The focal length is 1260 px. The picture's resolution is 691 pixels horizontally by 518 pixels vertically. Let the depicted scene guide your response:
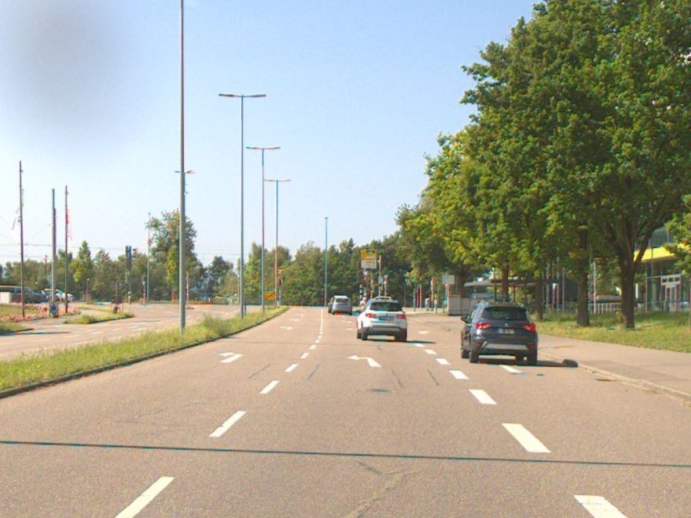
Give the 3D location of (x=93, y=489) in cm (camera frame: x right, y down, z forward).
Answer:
(-200, 174, 987)

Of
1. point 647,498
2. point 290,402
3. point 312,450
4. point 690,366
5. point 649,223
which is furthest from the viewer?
point 649,223

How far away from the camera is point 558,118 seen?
50.1 metres

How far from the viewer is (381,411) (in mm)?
17164

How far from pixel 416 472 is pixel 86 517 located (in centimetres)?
360

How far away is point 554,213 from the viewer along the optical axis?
197ft

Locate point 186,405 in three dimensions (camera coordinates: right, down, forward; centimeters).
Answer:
(-217, 191, 1715)

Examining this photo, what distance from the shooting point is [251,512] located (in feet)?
29.7

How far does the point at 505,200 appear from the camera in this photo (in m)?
60.8

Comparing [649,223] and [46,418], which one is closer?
[46,418]

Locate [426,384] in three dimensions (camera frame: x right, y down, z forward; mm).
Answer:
(1443, 2136, 22603)

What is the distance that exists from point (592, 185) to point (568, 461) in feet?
123

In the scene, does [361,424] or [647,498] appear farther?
[361,424]

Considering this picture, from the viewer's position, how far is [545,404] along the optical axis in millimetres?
18885

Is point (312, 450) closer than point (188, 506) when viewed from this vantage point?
No

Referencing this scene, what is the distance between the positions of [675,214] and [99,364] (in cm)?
3543

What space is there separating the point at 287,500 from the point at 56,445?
3.76m

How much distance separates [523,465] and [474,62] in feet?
143

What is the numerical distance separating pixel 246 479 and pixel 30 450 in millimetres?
2599

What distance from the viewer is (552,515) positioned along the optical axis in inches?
364

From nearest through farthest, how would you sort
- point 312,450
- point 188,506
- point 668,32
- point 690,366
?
point 188,506
point 312,450
point 690,366
point 668,32

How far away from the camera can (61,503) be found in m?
9.15

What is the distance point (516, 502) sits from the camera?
9.84 meters
